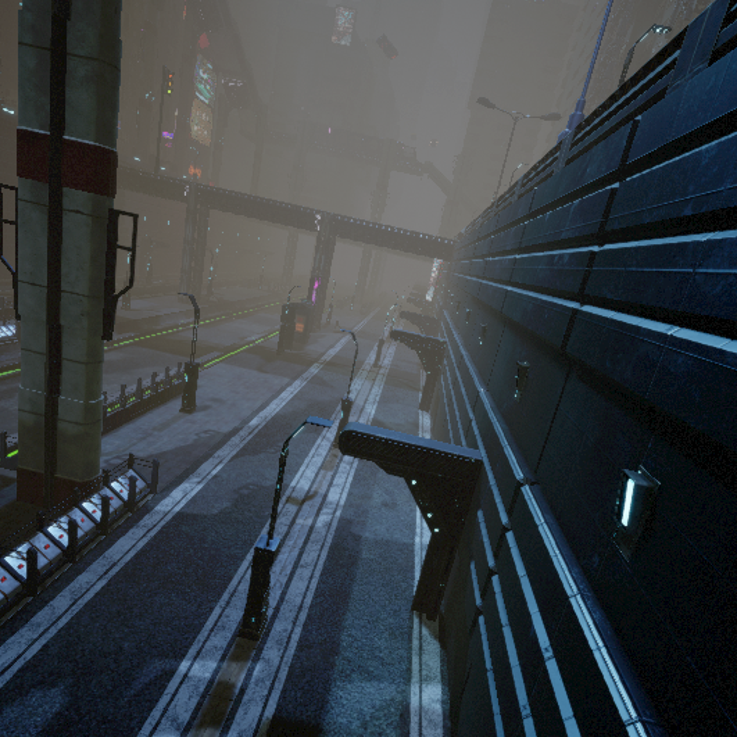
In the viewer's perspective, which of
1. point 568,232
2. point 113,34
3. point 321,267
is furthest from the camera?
point 321,267

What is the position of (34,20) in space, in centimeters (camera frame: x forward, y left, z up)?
(1050, 748, 781)

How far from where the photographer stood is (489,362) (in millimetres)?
14065

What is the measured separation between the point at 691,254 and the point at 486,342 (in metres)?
11.2

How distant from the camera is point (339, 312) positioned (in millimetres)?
65828

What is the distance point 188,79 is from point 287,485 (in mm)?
75228

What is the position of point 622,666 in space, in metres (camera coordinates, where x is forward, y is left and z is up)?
(4.09, -2.44, -2.86)

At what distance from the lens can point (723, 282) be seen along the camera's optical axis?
12.1ft

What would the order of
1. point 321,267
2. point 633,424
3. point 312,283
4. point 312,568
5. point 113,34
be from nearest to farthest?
1. point 633,424
2. point 113,34
3. point 312,568
4. point 312,283
5. point 321,267

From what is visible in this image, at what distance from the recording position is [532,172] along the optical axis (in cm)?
1595

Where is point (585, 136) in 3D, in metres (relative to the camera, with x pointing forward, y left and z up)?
(10.54, -5.21, 5.56)

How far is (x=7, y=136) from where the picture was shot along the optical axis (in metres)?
39.9

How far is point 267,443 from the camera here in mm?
20454

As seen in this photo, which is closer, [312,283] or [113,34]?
[113,34]

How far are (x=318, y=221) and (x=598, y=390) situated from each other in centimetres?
4300

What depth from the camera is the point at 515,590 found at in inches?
266

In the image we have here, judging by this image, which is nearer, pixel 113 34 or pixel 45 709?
pixel 45 709

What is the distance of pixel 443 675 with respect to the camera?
10.4 m

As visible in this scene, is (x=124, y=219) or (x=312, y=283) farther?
(x=124, y=219)

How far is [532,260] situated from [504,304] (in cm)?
223

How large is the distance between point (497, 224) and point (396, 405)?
14661mm

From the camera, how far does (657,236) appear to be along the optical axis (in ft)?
17.7

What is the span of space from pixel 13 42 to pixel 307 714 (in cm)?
7331
